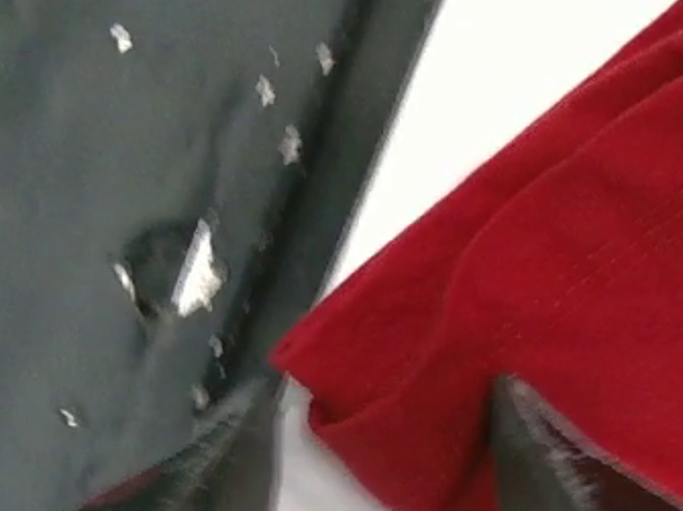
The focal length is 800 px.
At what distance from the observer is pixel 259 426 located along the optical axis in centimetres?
12.8

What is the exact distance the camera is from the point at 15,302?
13.9 cm

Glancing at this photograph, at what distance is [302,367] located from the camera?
14.2 centimetres

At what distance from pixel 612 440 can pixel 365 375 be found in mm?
50

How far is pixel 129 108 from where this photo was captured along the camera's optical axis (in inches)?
5.41

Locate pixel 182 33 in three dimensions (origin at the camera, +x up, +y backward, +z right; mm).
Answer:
(37, -137, -26)

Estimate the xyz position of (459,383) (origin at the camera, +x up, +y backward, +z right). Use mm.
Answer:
(-23, -143, 21)

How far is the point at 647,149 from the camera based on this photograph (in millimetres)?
138

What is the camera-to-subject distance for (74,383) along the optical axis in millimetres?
142

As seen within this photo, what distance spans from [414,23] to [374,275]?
0.04m

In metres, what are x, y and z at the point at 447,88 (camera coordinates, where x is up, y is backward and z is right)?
(0.030, -0.143, 0.019)

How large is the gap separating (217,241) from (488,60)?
5.8cm

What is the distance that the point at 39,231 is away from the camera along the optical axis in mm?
138

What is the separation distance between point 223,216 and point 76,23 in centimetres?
3.9

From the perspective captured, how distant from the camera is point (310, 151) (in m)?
0.14

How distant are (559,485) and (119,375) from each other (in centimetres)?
8.2

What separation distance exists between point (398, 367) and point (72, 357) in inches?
2.23

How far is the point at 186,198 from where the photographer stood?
140 millimetres
